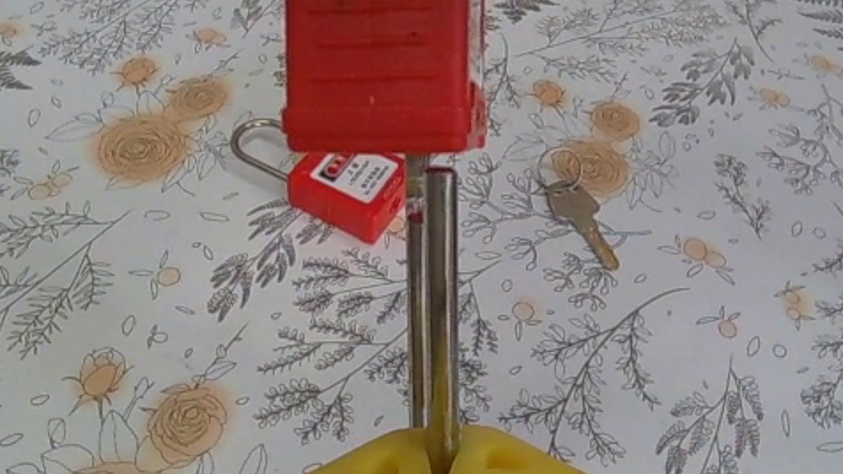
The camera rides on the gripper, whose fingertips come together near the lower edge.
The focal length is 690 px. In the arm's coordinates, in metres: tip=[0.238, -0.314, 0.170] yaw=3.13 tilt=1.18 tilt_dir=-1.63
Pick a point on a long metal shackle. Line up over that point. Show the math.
Long metal shackle: at (434, 305)
Where the gripper would land: (439, 467)
Error right in the image ≈ -0.003 m
Error up in the image ≈ 0.009 m
Image right, in the arm's axes = (cos(yaw), sin(yaw)) = (cos(3.13), sin(3.13)) = (-1.000, 0.012)
Image up, in the arm's axes = (-sin(yaw), cos(yaw)) = (-0.012, -1.000)
Move = error right × image right + error up × image up = -0.003 × (-1.000, 0.012) + 0.009 × (-0.012, -1.000) = (0.003, -0.009) m
New position = tip + move = (0.238, -0.314) + (0.003, -0.009) = (0.241, -0.323) m
Distance to move = √(0.003² + (-0.009)²) = 0.009 m
Already lined up (within 0.02 m)? 0.009 < 0.02, so yes
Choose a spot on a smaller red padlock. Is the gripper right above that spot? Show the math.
Smaller red padlock: at (344, 188)
Where the gripper would land: (439, 467)
Error right in the image ≈ -0.025 m
Error up in the image ≈ 0.170 m
Image right, in the arm's axes = (cos(yaw), sin(yaw)) = (cos(3.13), sin(3.13)) = (-1.000, 0.012)
Image up, in the arm's axes = (-sin(yaw), cos(yaw)) = (-0.012, -1.000)
Move = error right × image right + error up × image up = -0.025 × (-1.000, 0.012) + 0.170 × (-0.012, -1.000) = (0.023, -0.170) m
New position = tip + move = (0.238, -0.314) + (0.023, -0.170) = (0.261, -0.484) m
Distance to move = √(0.023² + (-0.170)²) = 0.172 m
Lined up (within 0.02 m)? 0.172 ≥ 0.02, so no
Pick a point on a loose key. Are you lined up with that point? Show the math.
Loose key: at (576, 211)
Where the gripper would land: (439, 467)
Error right in the image ≈ 0.084 m
Error up in the image ≈ 0.182 m
Image right, in the arm's axes = (cos(yaw), sin(yaw)) = (cos(3.13), sin(3.13)) = (-1.000, 0.012)
Image up, in the arm's axes = (-sin(yaw), cos(yaw)) = (-0.012, -1.000)
Move = error right × image right + error up × image up = 0.084 × (-1.000, 0.012) + 0.182 × (-0.012, -1.000) = (-0.086, -0.181) m
New position = tip + move = (0.238, -0.314) + (-0.086, -0.181) = (0.152, -0.495) m
Distance to move = √((-0.086)² + (-0.181)²) = 0.200 m
Lined up (within 0.02 m)? 0.200 ≥ 0.02, so no
